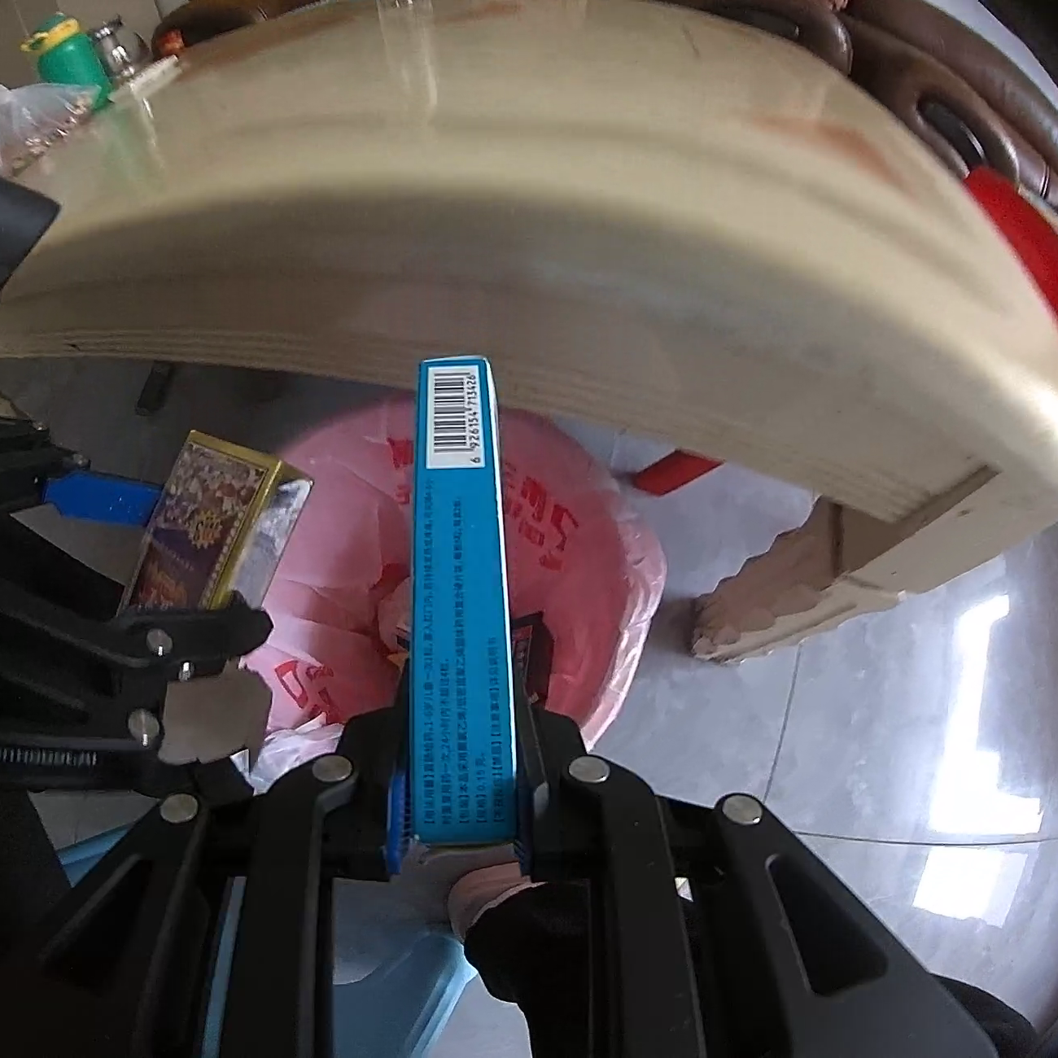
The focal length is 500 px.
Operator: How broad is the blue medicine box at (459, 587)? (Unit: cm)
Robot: Approximately 1.8 centimeters
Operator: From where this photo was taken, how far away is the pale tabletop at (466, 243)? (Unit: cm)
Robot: Approximately 11.7 centimeters
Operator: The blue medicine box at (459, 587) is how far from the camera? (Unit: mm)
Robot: Approximately 97 millimeters
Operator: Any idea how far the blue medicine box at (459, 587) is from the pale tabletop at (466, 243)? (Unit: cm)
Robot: Approximately 9.2 centimeters
